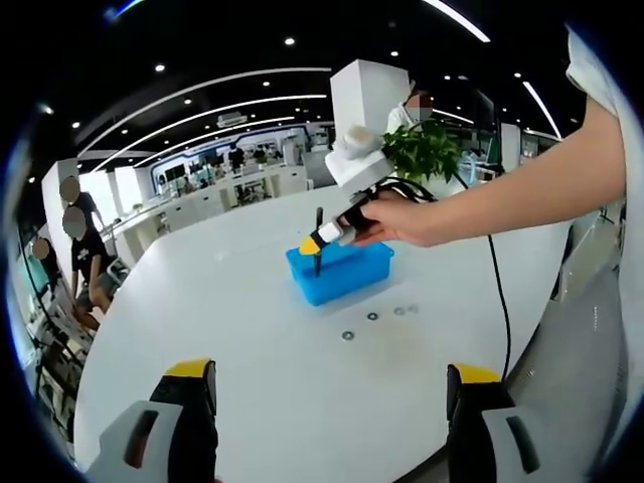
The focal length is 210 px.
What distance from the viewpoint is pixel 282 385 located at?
0.220 meters

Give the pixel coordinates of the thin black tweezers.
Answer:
(319, 264)

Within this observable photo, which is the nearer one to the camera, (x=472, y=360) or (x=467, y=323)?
(x=472, y=360)

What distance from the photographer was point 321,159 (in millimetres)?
2408

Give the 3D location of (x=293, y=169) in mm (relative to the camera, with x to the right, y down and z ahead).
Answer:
(-510, -1147, 2449)

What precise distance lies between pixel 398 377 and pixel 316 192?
0.990m

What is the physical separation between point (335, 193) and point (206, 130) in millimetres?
5042

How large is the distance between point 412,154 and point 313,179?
201.3cm

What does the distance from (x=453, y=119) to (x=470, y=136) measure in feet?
2.175

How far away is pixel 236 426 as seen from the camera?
168 millimetres

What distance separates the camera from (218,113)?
11.061 ft

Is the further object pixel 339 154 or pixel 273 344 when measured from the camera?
pixel 273 344

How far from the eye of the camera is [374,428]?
165 millimetres

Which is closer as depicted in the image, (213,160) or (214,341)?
(214,341)

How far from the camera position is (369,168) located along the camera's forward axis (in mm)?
221

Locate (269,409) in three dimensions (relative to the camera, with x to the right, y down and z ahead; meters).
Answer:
(-0.074, 0.169, 0.192)

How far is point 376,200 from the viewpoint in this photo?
0.243 m

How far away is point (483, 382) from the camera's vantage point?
0.220ft
